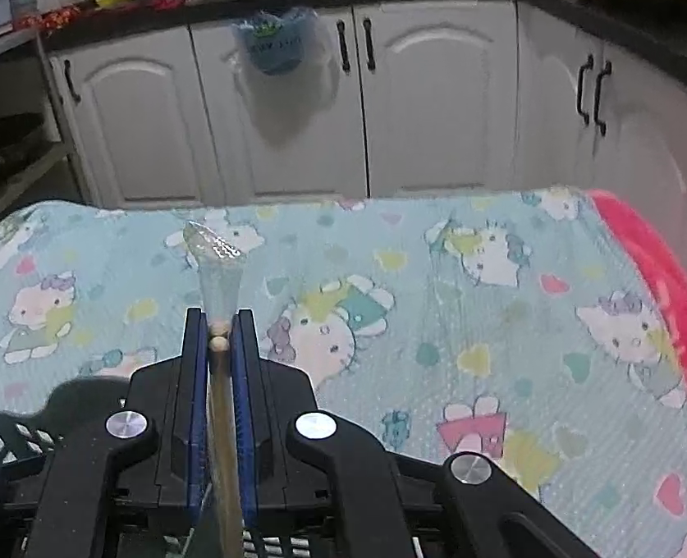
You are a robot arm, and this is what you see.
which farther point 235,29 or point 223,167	point 223,167
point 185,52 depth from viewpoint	44.2 inches
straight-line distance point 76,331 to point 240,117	37.4 inches
